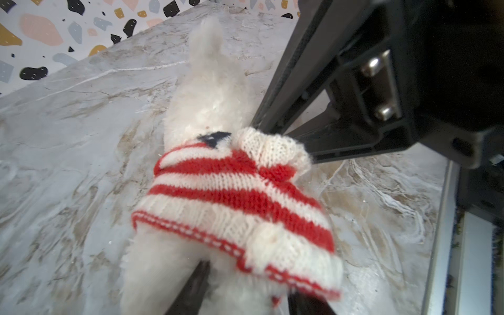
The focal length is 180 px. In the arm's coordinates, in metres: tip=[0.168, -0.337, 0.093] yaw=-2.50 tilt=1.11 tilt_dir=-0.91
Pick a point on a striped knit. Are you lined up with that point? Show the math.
Striped knit: at (223, 197)
Spot straight below the gripper: (247, 268)
Offset right in the picture ≈ -0.007 m
Offset up in the picture ≈ 0.017 m
Picture right, in the arm's axes = (cos(yaw), sin(yaw)) = (cos(-2.50), sin(-2.50)) = (-0.801, -0.598)
Picture up, in the arm's axes = (-sin(yaw), cos(yaw)) = (0.598, -0.801)
Move = offset right * picture right + offset up * picture up = -0.007 * (-0.801, -0.598) + 0.017 * (0.598, -0.801) = (0.016, -0.009) m
New position = tip + move = (0.168, -0.337) + (0.016, -0.009) = (0.184, -0.346) m
Length of the move = sqrt(0.016^2 + (-0.009)^2) = 0.018 m
Lined up (within 0.02 m)? 0.018 < 0.02, so yes
